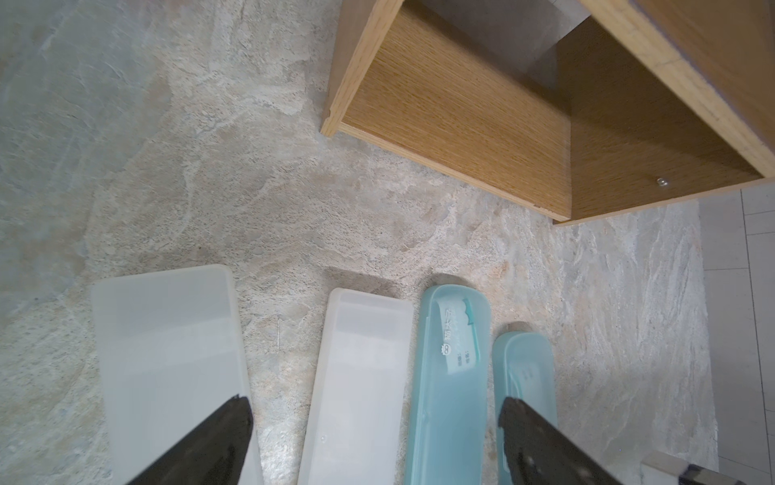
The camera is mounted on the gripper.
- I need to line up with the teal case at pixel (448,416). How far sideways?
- Estimate: 6.3 centimeters right.
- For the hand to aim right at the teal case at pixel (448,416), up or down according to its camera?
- Looks like down.
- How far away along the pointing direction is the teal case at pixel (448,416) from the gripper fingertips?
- 9.0 centimeters forward.
